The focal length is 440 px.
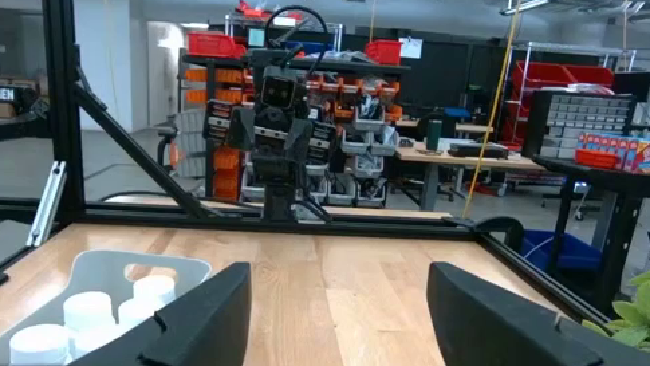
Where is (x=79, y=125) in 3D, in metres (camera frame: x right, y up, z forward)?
(-0.409, 0.096, 0.693)

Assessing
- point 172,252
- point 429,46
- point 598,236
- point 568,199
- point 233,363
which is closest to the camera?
point 233,363

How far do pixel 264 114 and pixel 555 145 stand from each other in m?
2.418

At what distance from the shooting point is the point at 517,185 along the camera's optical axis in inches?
212.46

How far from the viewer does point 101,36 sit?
4840 millimetres

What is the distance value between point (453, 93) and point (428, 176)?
252.0 cm

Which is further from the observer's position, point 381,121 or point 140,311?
point 381,121

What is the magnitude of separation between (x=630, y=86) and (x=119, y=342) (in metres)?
4.766

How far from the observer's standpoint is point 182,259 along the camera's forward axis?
405 mm

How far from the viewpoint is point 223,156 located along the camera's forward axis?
2721mm

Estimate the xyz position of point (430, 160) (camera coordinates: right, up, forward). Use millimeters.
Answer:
(579, 124, 2440)

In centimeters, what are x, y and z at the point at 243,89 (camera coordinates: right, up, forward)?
(-50.2, 56.9, 262.1)

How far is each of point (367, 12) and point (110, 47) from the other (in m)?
2.976

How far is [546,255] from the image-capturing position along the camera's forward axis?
106.15 inches

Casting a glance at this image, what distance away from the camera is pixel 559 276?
2.329 meters

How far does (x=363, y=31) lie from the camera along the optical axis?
5.012 meters

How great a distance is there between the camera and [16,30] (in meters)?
4.787

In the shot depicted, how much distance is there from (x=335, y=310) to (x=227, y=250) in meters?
0.232

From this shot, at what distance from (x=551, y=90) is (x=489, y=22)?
290.2cm

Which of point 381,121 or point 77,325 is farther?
point 381,121

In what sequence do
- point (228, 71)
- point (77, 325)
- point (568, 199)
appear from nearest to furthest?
point (77, 325) < point (568, 199) < point (228, 71)

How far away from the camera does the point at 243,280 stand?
9.1cm

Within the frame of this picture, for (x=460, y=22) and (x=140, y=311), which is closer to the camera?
(x=140, y=311)
